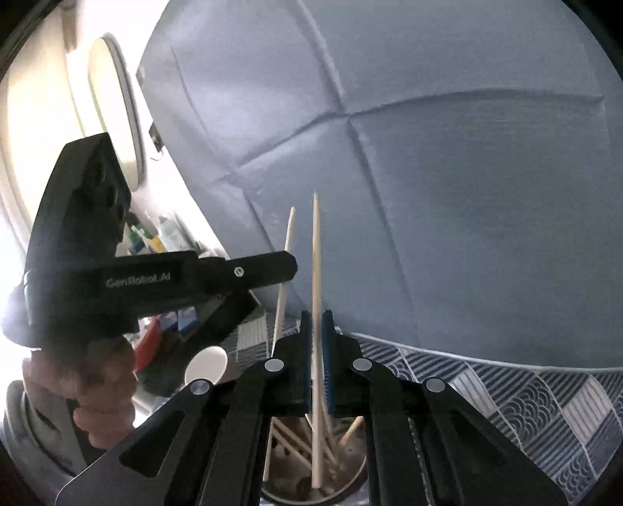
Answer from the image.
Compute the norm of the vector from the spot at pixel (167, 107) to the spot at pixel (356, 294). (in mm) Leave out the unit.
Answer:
437
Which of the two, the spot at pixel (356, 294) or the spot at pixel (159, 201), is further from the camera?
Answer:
spot at pixel (159, 201)
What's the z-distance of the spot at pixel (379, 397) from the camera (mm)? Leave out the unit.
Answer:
61
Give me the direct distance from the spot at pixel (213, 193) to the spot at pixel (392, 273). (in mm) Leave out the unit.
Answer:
312
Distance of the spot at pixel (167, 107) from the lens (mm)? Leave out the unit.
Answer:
296
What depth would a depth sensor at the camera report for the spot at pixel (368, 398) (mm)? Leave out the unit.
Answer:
63
